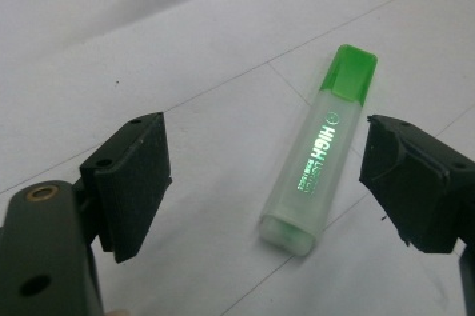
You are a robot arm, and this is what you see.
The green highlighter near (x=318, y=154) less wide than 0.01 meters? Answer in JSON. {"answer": false}
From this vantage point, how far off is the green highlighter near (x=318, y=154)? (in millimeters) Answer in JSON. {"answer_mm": 131}
